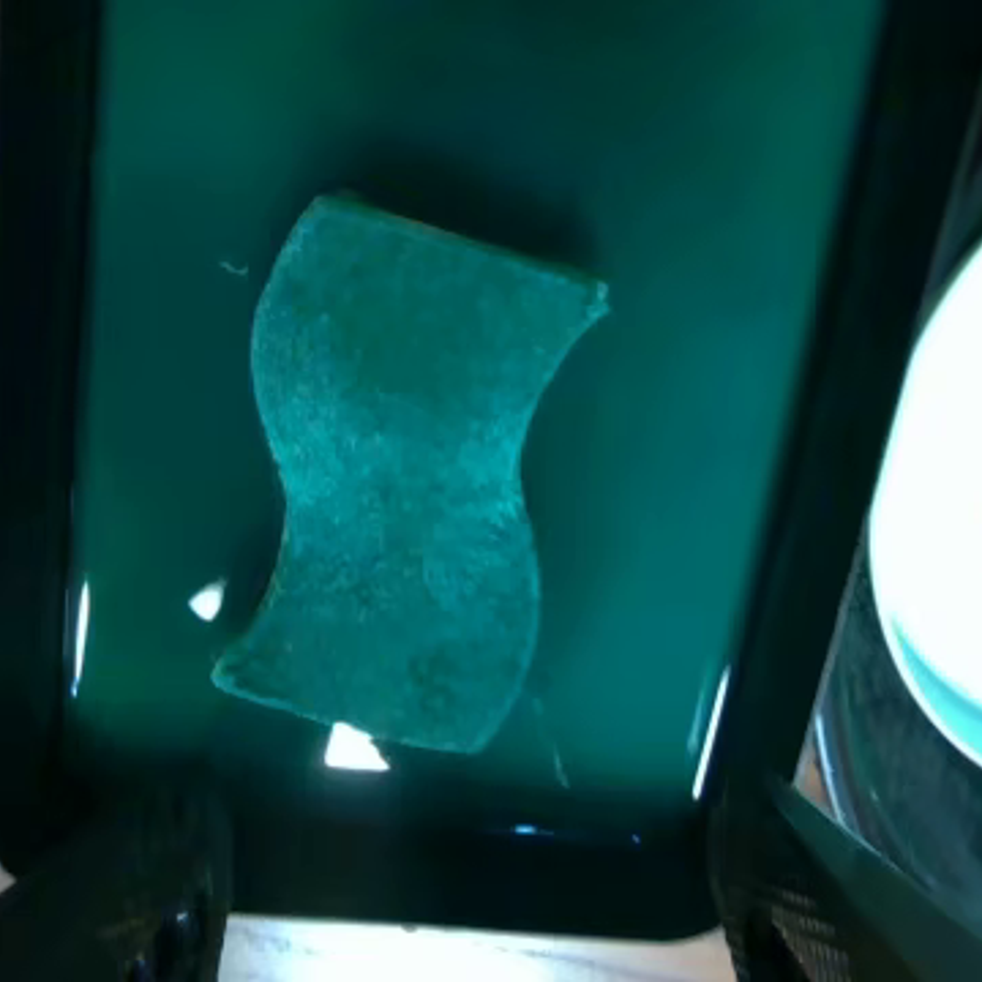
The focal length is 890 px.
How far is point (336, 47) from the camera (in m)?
0.195
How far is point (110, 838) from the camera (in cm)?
7.2
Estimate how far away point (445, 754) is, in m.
0.238
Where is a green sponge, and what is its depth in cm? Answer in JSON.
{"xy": [421, 325], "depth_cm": 18.4}
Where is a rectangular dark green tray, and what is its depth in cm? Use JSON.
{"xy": [590, 162], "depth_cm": 20.6}
